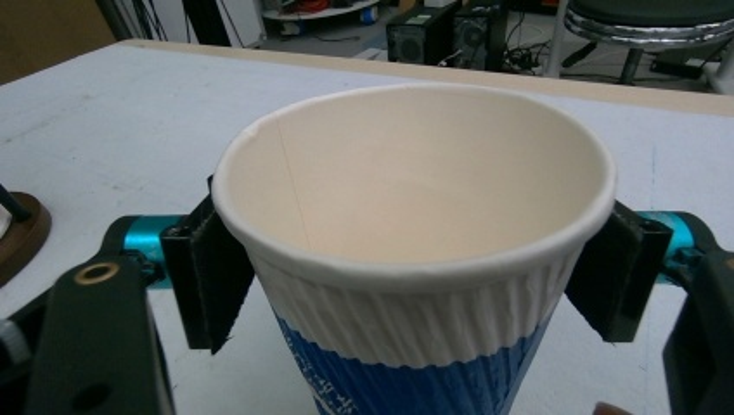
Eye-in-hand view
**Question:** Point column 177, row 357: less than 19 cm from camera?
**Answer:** Yep

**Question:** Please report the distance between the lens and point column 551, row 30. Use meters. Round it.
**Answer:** 2.08 m

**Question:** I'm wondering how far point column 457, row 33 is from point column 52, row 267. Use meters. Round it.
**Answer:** 1.60 m

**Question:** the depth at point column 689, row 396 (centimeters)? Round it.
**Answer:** 6 cm

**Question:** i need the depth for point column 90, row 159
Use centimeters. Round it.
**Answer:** 29 cm

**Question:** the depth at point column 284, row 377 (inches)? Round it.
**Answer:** 5 in

